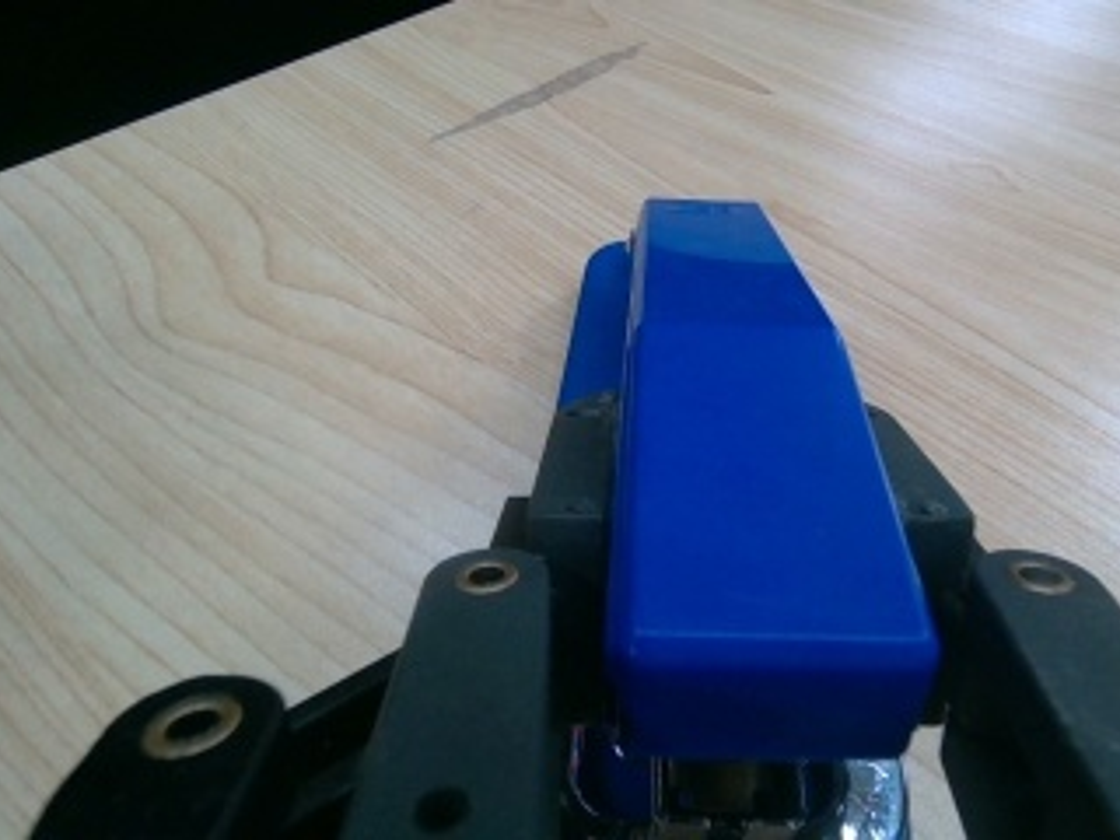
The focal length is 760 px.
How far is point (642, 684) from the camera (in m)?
0.06
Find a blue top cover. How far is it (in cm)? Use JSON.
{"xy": [768, 621], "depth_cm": 6.3}
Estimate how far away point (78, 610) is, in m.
0.13
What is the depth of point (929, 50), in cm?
27.5
